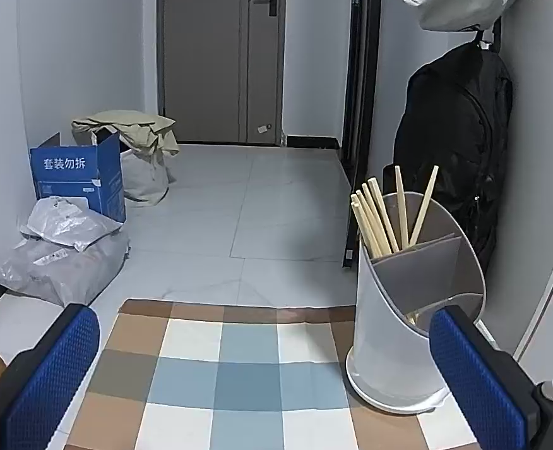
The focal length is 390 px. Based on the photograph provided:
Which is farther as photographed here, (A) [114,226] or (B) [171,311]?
(A) [114,226]

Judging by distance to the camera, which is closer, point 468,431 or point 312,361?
point 468,431

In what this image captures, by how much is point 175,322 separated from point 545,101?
0.580m

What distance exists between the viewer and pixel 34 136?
1207mm

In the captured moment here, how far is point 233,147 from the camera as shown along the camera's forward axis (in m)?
2.561

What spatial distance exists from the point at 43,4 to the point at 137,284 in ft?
3.618

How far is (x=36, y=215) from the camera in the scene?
1142 mm

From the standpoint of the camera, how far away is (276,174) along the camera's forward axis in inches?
84.19

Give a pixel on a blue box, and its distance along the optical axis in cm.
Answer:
(81, 175), 122.8 cm

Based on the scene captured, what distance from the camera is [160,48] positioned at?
2.322 m

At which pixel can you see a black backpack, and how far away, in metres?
(453,150), 0.526 metres

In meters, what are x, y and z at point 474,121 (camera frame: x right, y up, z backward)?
(0.286, 0.144, -0.494)

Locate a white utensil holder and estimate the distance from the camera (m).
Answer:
(396, 339), 0.285 m

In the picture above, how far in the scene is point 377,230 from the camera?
0.314 m

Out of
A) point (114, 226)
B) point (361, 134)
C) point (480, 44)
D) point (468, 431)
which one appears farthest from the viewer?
point (114, 226)

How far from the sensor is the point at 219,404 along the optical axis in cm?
33.1

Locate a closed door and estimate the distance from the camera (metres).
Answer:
(223, 4), 2.216 metres

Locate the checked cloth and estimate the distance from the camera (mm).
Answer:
[238,434], 302 mm

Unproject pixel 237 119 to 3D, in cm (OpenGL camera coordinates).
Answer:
(-26.4, 71.6, -258.7)

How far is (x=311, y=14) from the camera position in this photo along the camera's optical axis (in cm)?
223.5

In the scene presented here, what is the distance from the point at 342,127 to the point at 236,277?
166.7 cm

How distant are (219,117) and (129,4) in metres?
0.992
